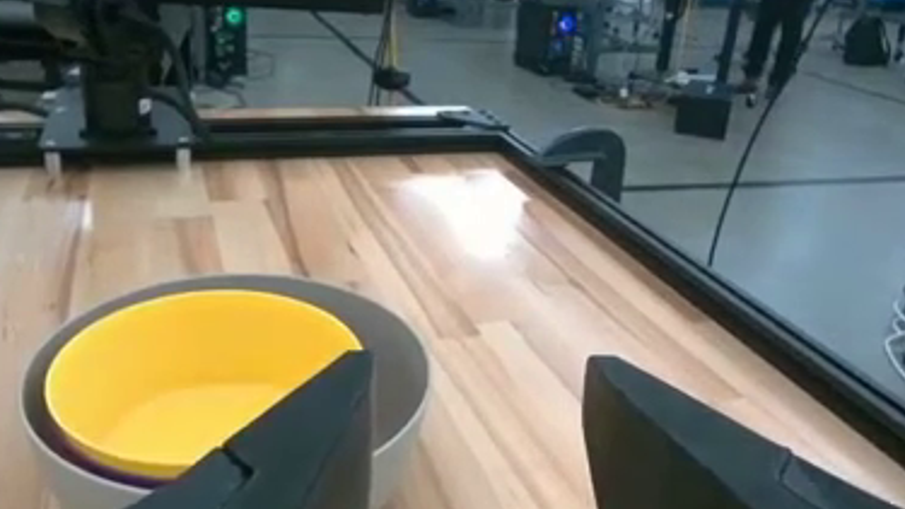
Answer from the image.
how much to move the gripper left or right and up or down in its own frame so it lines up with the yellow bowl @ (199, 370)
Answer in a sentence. You'd move 114mm to the left and 125mm down.
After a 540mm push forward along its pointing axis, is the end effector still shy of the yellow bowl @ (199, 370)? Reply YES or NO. NO.
